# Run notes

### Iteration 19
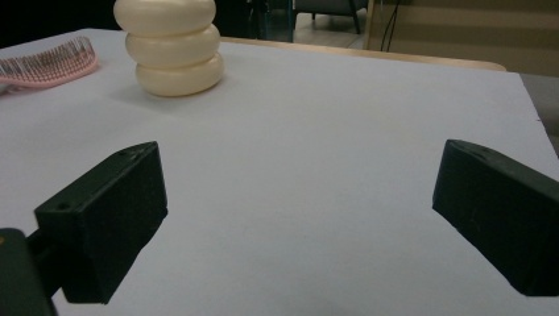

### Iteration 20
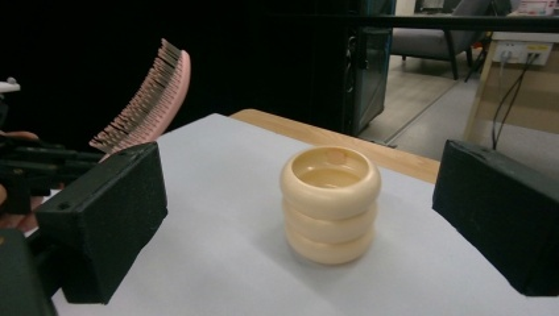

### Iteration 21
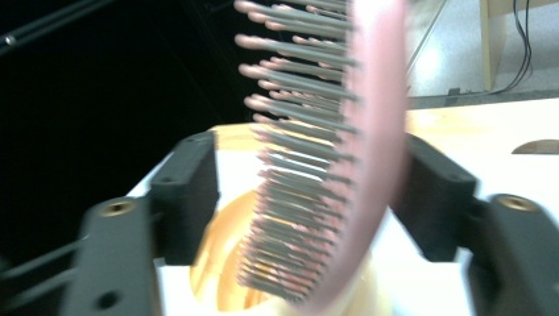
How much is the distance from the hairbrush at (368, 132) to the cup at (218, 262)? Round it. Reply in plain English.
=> Measured point to point, the hairbrush at (368, 132) and the cup at (218, 262) are 14 cm apart.
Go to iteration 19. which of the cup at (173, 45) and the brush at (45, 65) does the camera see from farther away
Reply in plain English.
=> Looking at the cup at (173, 45) and the brush at (45, 65), the one further back is the brush.
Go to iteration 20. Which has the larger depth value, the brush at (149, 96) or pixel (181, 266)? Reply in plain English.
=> Ranking the brush at (149, 96) and pixel (181, 266) by depth, the farther comes out as pixel (181, 266).
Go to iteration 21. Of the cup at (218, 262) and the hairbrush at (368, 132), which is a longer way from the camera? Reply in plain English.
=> Between the hairbrush at (368, 132) and the cup at (218, 262), the one that lies farther from the camera is the cup.
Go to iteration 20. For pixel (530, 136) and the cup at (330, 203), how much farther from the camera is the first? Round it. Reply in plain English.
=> With the cup at (330, 203) set to zero depth, pixel (530, 136) sits at 159 cm.
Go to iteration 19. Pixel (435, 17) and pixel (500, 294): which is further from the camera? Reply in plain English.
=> Of pixel (435, 17) and pixel (500, 294), the one farther from the camera is pixel (435, 17).
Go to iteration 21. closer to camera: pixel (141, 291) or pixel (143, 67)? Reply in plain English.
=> Of pixel (141, 291) and pixel (143, 67), the shallower in depth is pixel (141, 291).
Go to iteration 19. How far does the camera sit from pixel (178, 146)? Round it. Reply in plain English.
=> From the lens, pixel (178, 146) is about 24 cm away.
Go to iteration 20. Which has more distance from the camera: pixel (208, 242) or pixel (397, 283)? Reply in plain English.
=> Between pixel (397, 283) and pixel (208, 242), the greater distance from the camera belongs to pixel (208, 242).
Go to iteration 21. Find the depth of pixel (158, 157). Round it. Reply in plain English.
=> The z-distance from the camera to pixel (158, 157) is 119 cm.
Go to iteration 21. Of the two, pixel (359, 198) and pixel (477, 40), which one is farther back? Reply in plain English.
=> Comparing pixel (477, 40) and pixel (359, 198), the more distant object is pixel (477, 40).
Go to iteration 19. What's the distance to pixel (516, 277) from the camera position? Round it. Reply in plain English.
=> In camera coordinates, pixel (516, 277) has a depth of 7 cm.
